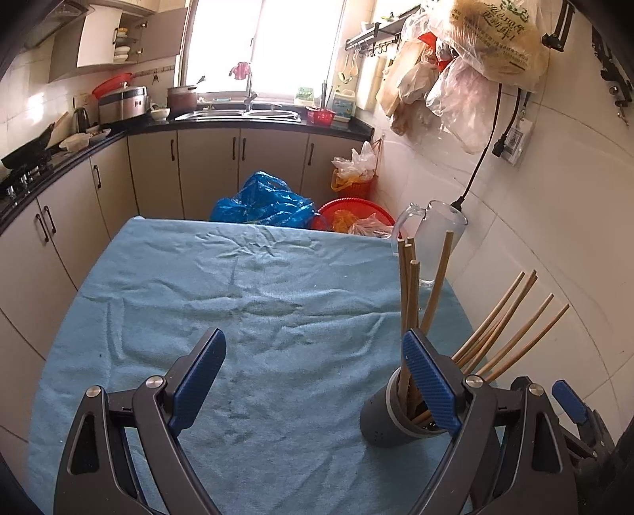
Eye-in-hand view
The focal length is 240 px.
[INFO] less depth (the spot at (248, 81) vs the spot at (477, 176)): the spot at (477, 176)
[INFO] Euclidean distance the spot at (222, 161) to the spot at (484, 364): 54.9 inches
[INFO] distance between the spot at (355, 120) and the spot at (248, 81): 31.7 inches
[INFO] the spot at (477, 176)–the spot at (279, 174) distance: 41.0 inches
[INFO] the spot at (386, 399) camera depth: 7.3 inches
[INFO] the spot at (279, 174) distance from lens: 50.8 inches
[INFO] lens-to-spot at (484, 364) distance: 12.4 inches
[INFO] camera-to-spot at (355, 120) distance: 55.2 inches
